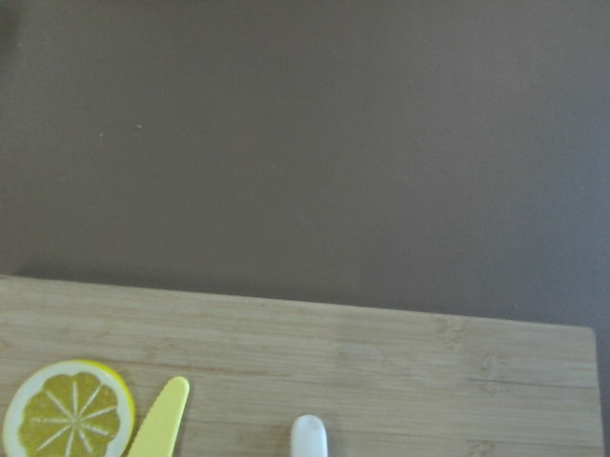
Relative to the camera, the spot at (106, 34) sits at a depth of 28 cm.
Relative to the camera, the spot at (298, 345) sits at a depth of 23 cm.
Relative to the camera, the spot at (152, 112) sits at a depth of 27 cm.
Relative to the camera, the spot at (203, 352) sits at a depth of 22 cm.
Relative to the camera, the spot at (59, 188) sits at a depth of 25 cm.
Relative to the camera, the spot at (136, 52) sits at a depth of 28 cm.
